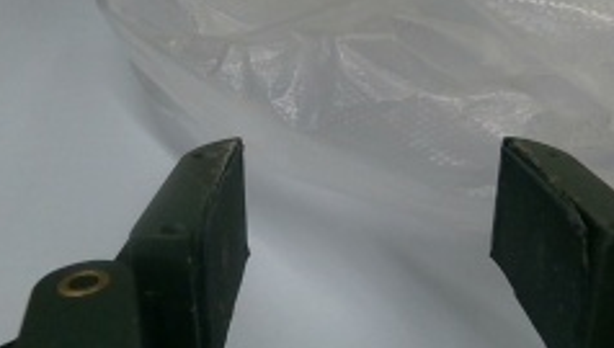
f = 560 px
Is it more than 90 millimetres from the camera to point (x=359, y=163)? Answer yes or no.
Yes.

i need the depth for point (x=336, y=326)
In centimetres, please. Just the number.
15.0

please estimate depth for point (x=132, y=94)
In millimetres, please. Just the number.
212

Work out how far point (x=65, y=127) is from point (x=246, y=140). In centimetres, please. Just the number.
7.5

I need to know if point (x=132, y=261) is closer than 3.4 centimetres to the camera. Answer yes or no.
No.

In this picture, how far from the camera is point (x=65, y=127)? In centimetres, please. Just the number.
21.3

